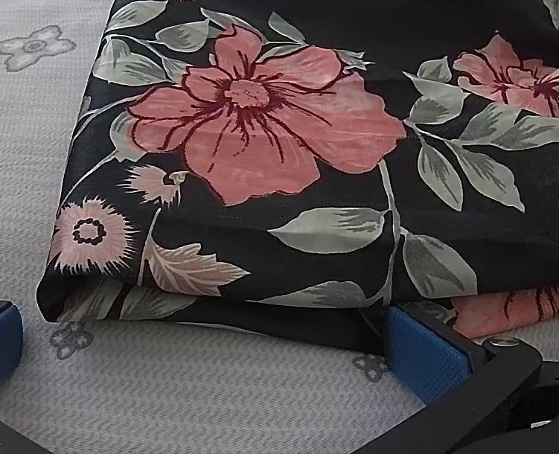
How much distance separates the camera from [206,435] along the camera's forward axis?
0.130m

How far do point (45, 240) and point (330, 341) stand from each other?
0.303 ft

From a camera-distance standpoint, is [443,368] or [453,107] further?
[453,107]

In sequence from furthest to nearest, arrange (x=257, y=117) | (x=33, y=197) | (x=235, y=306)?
(x=257, y=117), (x=33, y=197), (x=235, y=306)

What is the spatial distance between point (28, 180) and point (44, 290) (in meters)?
0.060

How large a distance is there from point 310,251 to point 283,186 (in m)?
0.028

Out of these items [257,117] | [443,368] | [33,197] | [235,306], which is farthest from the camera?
[257,117]

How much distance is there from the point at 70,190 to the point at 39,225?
20 mm

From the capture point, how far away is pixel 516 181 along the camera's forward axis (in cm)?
18.7

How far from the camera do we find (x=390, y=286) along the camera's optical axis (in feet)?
0.513

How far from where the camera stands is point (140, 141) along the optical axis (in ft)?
0.585

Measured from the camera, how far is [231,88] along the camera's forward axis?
21.1 cm

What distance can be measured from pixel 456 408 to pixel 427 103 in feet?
0.514

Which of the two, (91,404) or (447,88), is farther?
(447,88)

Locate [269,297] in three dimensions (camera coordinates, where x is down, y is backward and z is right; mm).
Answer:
(19, -148, -2)

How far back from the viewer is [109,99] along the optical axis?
0.623 ft

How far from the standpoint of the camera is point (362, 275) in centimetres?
15.6

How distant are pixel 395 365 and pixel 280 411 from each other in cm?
3.2

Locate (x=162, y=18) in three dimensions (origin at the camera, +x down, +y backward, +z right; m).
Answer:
(-0.093, -0.233, -0.051)

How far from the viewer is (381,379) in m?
0.145

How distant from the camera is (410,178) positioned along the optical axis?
187 millimetres

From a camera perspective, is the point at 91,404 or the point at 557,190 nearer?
the point at 91,404

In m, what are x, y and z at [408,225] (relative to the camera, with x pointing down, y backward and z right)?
(0.000, -0.167, 0.039)
